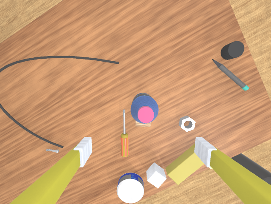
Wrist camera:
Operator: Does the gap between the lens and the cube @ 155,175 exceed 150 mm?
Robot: Yes.
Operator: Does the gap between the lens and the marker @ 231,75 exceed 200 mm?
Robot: Yes.
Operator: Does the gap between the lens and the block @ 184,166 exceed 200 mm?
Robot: Yes.
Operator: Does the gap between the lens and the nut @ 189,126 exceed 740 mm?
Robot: No.
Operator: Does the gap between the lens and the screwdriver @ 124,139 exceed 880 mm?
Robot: No.
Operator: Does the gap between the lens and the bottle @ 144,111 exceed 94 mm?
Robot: Yes.
